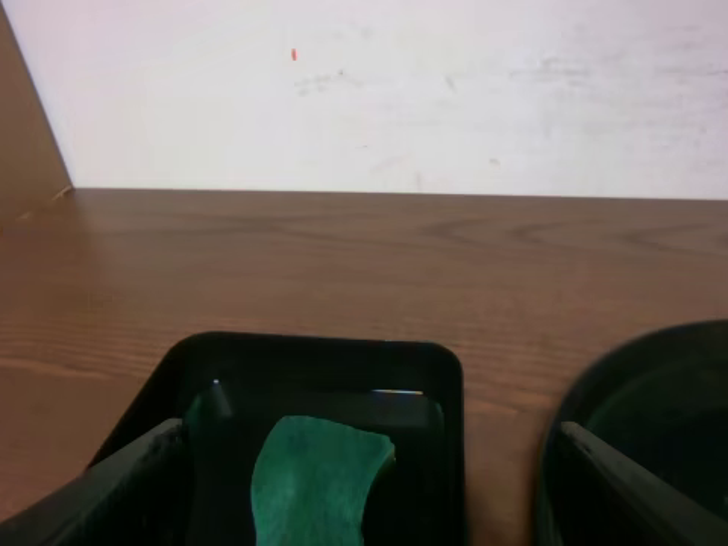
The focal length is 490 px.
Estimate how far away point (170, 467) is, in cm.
8.7
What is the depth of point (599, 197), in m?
0.58
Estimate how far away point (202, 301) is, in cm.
43.9
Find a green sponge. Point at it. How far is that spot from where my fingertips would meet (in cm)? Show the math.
Where the fingertips would meet: at (365, 448), depth ~ 9.5 cm
Green sponge: at (322, 461), depth ~ 25.2 cm
Forward = object depth - fingertip depth = 25.2 - 9.5 = 15.7 cm
Right of the fingertips ~ -2.4 cm
Down from the fingertips ~ 6.2 cm
Total distance = sqrt(forward**2 + right**2 + down**2) = sqrt(15.7**2 + (-2.4)**2 + 6.2**2) = 17.0 cm
